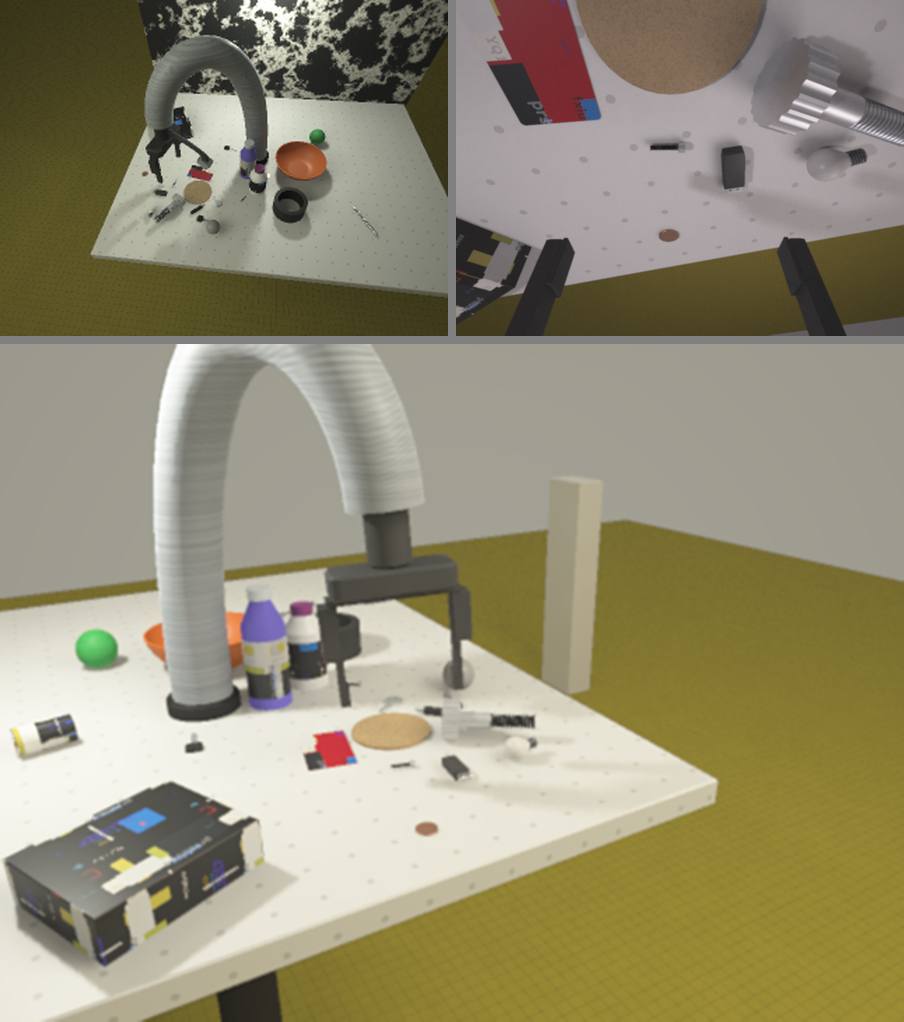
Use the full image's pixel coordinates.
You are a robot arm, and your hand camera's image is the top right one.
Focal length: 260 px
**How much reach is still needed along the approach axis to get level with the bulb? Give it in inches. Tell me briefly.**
Looks like 2.6 inches.

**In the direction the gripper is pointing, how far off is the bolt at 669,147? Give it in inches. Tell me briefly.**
Something like 3.1 inches.

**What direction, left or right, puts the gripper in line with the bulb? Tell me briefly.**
From what I can see, right.

